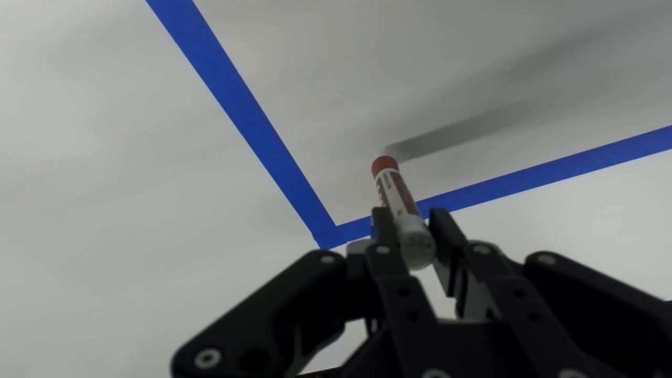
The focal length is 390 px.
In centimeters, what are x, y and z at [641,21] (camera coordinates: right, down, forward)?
(17.4, -9.7, 22.1)

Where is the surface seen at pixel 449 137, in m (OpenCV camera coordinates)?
(0.080, -0.038, 0.275)

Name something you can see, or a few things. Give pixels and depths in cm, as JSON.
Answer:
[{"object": "red marker", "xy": [400, 202], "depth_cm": 19.0}, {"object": "white tabletop", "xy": [314, 105], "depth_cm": 25.8}, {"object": "blue tape", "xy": [241, 109], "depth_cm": 26.1}]

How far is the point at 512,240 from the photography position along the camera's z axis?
0.34 m

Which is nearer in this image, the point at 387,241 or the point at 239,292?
the point at 387,241

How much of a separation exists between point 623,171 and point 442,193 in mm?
136

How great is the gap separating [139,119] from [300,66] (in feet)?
0.40

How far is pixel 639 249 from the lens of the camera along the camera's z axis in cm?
35.3

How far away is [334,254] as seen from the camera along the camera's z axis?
0.400ft

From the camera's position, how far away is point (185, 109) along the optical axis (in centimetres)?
26.2

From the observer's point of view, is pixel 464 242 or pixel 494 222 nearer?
pixel 464 242

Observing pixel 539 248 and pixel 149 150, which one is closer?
pixel 149 150

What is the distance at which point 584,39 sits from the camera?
0.748 ft

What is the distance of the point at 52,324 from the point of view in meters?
0.46

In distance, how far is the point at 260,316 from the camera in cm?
9.5

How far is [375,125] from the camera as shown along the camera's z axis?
0.880ft

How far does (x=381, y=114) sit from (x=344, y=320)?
0.17 metres

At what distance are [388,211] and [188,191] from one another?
0.21m
